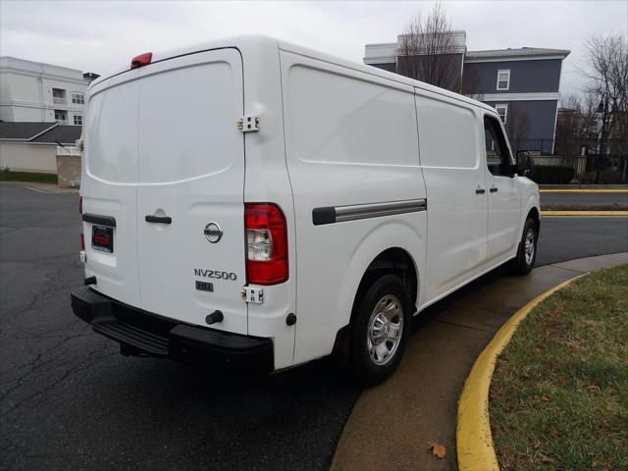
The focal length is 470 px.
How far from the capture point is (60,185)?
1073 inches

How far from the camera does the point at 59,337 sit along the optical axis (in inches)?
175

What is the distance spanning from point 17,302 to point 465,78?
2387 cm

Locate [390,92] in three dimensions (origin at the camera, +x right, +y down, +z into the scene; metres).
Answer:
(0.55, -1.04, 3.40)

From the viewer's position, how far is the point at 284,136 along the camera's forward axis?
2.54 m

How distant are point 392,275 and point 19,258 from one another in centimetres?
705

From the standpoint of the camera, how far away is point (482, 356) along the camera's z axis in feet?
12.3

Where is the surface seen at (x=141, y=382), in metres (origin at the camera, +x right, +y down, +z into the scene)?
(-1.32, 1.12, 3.58)

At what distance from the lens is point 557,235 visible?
9609 mm

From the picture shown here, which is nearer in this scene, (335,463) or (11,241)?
(335,463)

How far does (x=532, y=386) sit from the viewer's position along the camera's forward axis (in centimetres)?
312

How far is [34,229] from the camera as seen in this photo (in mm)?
11055

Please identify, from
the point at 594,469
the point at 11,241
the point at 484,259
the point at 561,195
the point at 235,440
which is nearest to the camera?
the point at 594,469

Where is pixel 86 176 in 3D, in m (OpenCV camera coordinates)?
(-1.72, -0.45, 3.54)

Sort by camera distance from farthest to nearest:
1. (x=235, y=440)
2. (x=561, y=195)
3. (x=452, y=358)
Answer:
1. (x=561, y=195)
2. (x=452, y=358)
3. (x=235, y=440)

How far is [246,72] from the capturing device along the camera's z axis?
2.46 metres

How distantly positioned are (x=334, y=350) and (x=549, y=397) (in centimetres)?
139

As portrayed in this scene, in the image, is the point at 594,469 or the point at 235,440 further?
the point at 235,440

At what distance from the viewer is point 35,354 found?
4039 mm

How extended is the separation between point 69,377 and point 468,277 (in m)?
3.69

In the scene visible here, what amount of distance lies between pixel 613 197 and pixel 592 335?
1736 centimetres

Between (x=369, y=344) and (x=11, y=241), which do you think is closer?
(x=369, y=344)

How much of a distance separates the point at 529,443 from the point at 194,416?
2.04 metres
